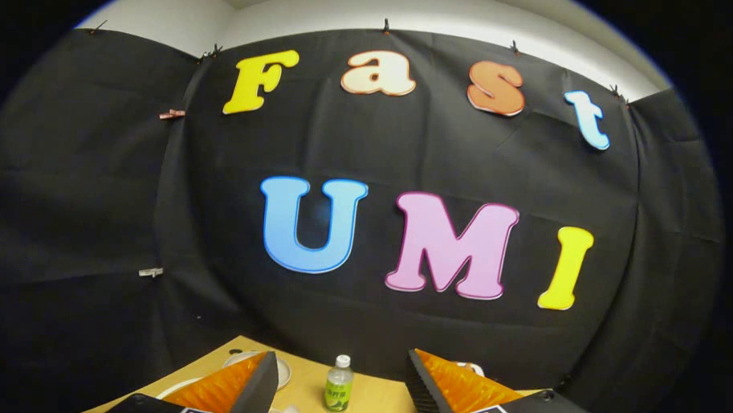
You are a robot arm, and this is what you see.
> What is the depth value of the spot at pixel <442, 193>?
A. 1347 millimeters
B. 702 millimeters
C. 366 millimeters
B. 702 millimeters
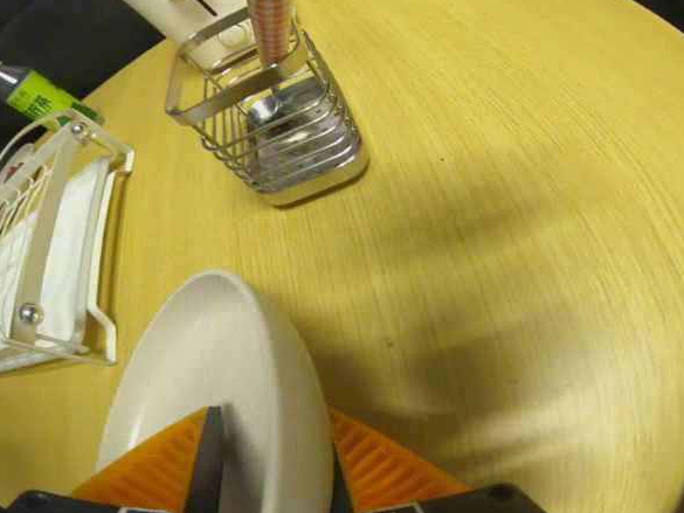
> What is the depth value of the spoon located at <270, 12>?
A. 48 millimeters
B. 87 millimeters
B. 87 millimeters
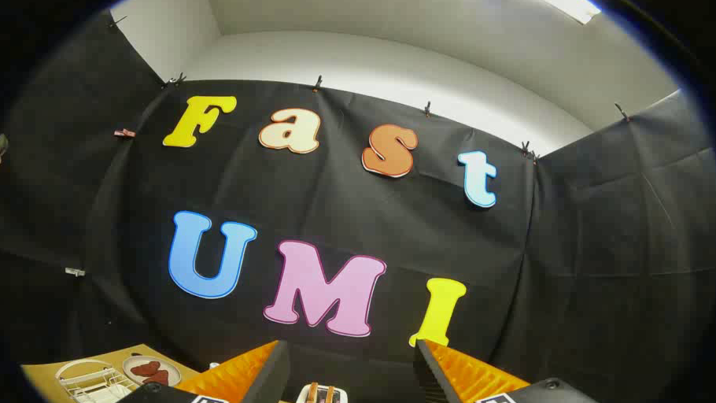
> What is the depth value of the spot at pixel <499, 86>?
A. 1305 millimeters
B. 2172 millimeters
A. 1305 millimeters
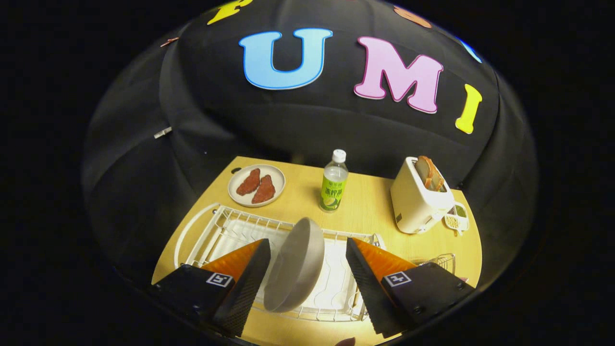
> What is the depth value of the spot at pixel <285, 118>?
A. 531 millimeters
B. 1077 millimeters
A. 531 millimeters
